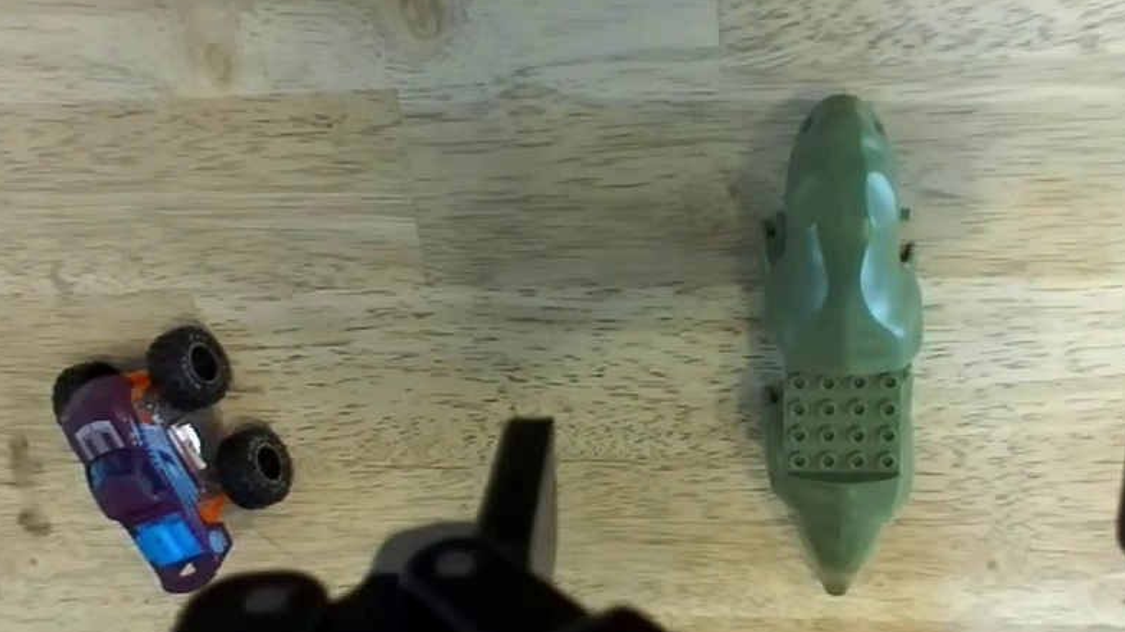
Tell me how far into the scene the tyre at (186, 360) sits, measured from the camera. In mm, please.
343mm

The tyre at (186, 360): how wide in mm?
25mm

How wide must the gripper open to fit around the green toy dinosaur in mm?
38mm

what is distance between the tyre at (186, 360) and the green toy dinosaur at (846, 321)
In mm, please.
213mm

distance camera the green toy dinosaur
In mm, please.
274mm

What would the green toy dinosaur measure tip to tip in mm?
145mm

